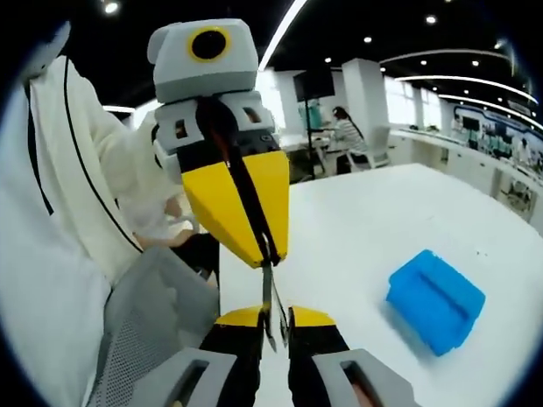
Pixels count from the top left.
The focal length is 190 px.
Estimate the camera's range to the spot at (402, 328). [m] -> 0.176 metres.
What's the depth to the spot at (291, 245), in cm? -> 42.4 centimetres.
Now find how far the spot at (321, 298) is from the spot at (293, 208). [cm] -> 34.9 centimetres.
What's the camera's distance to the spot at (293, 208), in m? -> 0.592 metres.
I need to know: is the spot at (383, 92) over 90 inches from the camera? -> Yes.
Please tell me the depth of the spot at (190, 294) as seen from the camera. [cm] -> 27.0 centimetres.
